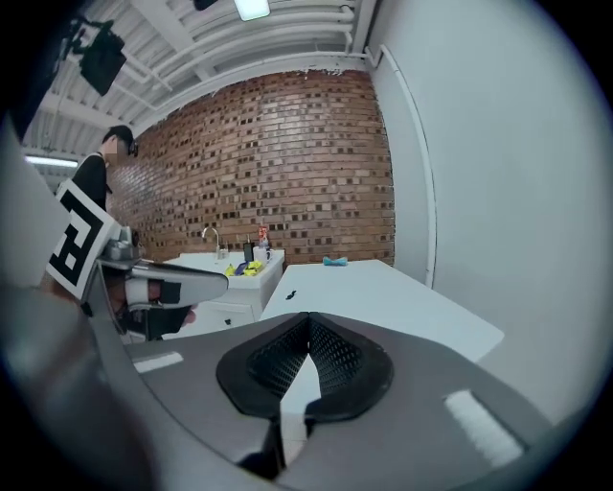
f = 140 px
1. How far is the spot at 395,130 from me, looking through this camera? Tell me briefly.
Roughly 77.4 cm.
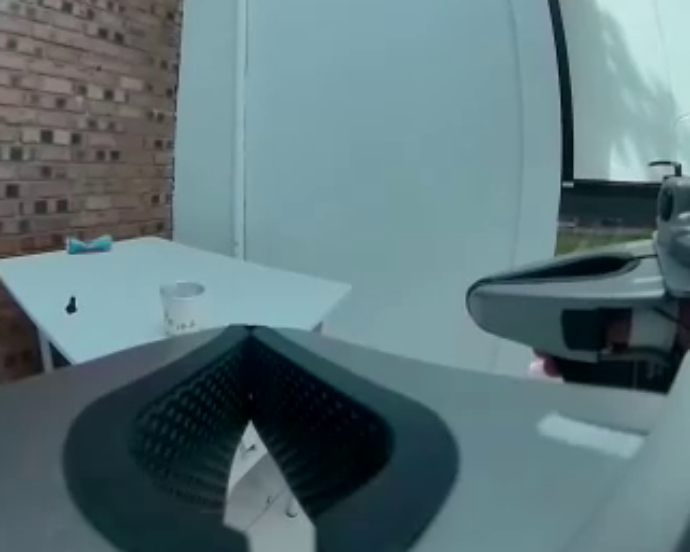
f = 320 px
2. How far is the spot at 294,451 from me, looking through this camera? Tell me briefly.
Roughly 9.3 cm.
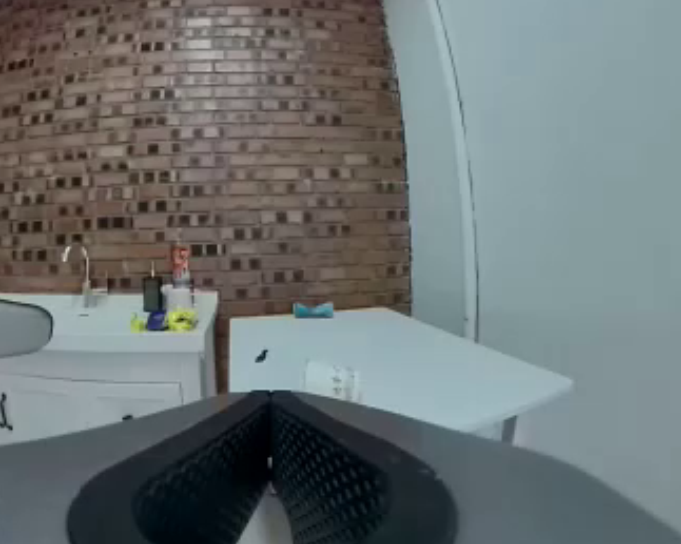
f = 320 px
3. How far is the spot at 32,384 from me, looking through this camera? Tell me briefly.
Roughly 60.3 cm.
